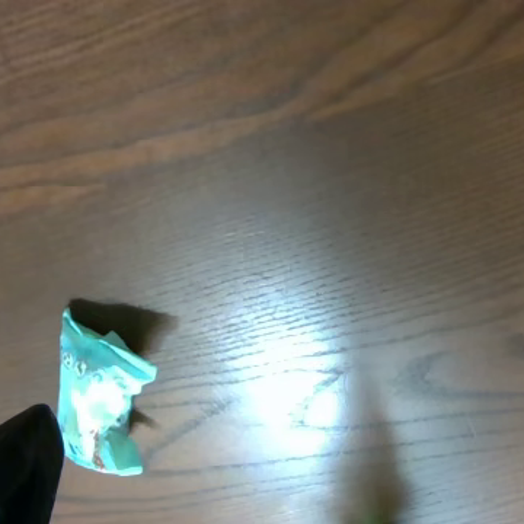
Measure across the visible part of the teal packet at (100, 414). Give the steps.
True size ~ 10.0 cm
Edge pixels: (94, 469), (111, 332)
Size in the image = sqrt((111 - 94)**2 + (469 - 332)**2) = 138 px
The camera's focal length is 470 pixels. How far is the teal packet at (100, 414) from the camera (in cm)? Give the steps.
Depth = focal length * true size / size in the image = 470 * 10.0 / 138 = 34.1 cm
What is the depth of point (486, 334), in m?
0.331
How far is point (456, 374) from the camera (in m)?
0.343
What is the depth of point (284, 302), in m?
0.334
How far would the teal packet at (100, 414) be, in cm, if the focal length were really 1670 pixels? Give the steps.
Depth = focal length * true size / size in the image = 1670 * 10.0 / 138 = 121.0 cm
